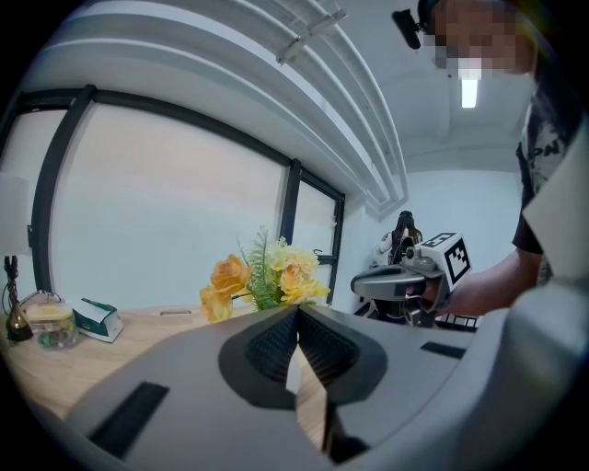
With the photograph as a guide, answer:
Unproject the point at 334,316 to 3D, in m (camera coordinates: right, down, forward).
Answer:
(0.028, 0.057, 0.087)

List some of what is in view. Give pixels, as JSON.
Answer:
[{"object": "flowers", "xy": [266, 275]}]

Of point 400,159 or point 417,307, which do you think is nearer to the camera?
point 417,307

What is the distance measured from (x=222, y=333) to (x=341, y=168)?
4.495ft

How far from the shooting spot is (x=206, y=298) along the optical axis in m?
0.116

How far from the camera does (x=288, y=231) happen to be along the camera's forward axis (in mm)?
1113

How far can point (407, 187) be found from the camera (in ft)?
4.994

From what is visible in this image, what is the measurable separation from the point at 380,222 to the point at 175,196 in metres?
2.673

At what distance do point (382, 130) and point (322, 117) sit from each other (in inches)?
18.19

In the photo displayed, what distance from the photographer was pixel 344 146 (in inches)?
43.86

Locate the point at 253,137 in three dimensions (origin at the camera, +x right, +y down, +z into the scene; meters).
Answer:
(-0.298, -0.706, 0.848)

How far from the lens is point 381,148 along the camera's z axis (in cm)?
202.3

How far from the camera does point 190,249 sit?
684 millimetres

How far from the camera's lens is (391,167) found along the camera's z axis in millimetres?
2122

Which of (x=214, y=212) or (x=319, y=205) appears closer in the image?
(x=214, y=212)

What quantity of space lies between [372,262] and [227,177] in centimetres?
221.9

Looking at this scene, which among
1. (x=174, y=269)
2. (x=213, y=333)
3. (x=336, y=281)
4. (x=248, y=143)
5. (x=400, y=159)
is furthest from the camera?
(x=336, y=281)

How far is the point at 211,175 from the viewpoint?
734 mm
